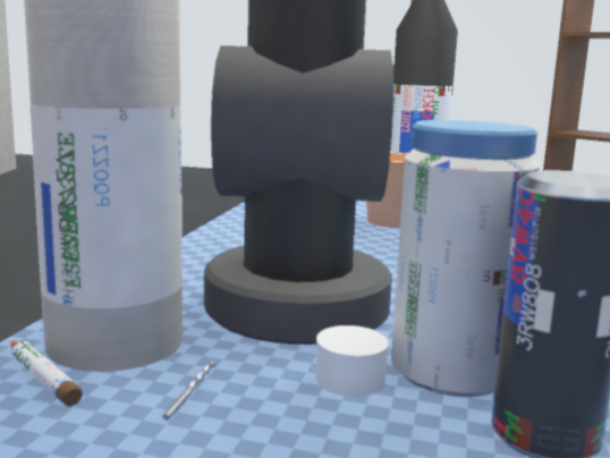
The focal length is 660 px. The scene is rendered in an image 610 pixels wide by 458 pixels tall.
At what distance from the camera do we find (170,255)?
403 mm

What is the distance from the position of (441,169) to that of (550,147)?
1.464 meters

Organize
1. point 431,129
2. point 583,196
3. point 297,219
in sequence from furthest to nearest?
point 297,219
point 431,129
point 583,196

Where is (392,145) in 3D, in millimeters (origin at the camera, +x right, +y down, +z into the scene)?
(129, -123, 977)

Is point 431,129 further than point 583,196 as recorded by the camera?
Yes

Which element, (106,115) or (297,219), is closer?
(106,115)

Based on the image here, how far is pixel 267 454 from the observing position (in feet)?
1.044

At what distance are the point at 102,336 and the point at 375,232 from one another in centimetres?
40.9

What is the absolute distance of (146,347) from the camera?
1.313 feet

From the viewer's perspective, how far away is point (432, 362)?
0.375m

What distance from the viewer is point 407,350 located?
38.6 cm

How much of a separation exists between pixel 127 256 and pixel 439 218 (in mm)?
177

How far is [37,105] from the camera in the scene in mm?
365

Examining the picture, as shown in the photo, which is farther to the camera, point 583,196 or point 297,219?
point 297,219

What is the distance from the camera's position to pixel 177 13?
0.380m

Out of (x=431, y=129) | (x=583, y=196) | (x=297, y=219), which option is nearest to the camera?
(x=583, y=196)

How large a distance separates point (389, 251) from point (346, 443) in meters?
0.357

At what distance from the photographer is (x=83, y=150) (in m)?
0.360

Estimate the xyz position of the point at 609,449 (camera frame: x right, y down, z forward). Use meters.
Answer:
(0.151, 0.109, 0.335)

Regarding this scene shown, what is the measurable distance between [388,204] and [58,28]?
47.5 centimetres

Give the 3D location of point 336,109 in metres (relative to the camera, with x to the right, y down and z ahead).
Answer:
(0.020, -0.076, 0.418)

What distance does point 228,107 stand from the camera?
1.376 feet

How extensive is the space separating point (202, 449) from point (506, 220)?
19.3 cm
